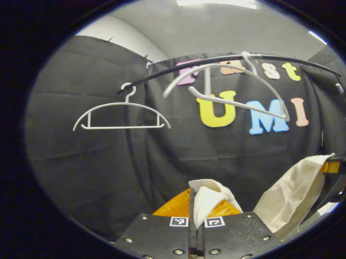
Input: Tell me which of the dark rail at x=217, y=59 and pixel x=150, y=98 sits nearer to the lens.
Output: The dark rail at x=217, y=59.
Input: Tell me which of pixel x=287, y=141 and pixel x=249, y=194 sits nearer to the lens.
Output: Pixel x=287, y=141.
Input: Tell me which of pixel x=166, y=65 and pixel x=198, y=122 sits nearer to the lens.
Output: Pixel x=198, y=122.
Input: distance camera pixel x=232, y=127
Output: Around 0.786 m.
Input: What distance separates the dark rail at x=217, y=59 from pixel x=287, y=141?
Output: Around 0.815 m.
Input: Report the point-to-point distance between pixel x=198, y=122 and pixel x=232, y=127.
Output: Around 0.274 m.
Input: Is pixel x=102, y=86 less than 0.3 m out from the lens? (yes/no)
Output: No.
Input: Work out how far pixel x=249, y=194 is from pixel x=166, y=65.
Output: Around 1.729 m.
